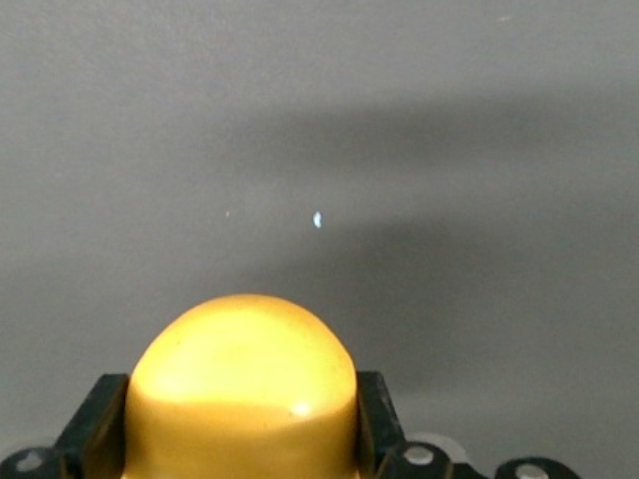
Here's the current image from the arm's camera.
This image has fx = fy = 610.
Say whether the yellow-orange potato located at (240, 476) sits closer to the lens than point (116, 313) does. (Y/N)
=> Y
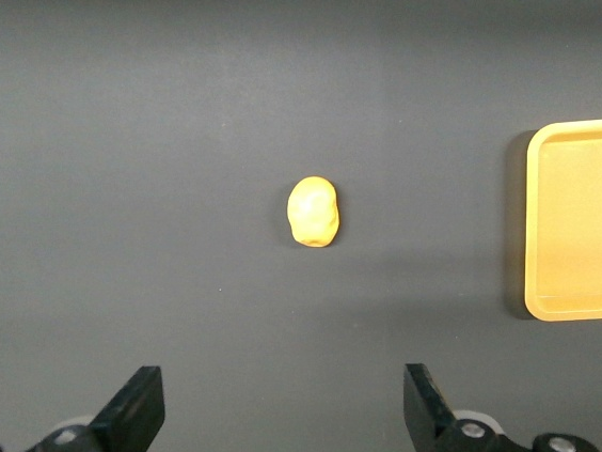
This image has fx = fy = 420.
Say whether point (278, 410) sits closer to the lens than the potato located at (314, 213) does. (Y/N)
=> N
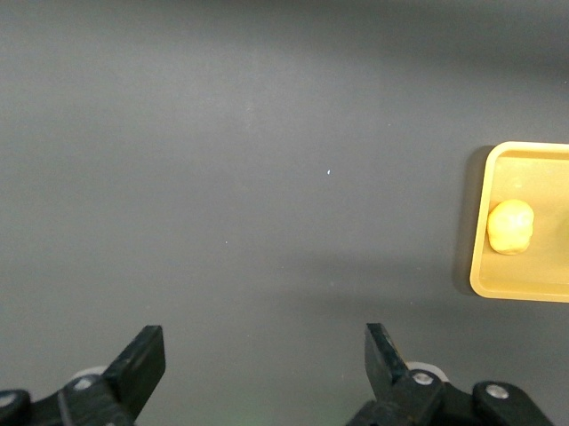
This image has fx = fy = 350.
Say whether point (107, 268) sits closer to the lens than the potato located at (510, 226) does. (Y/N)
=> N
